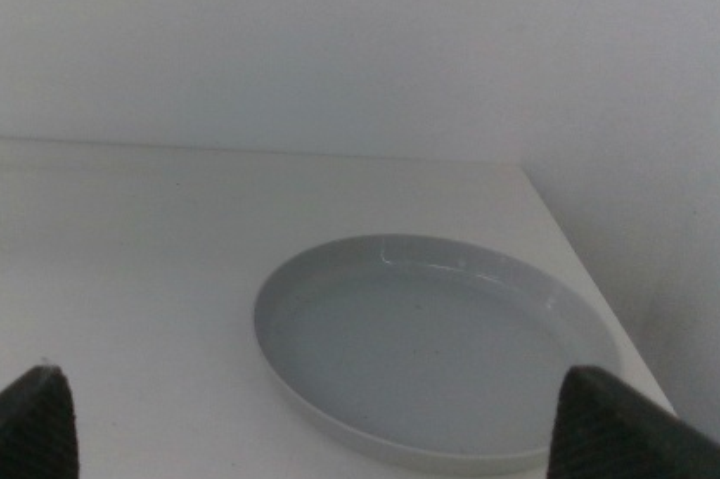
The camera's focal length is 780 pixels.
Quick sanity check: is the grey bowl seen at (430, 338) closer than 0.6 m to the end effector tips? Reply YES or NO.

YES.

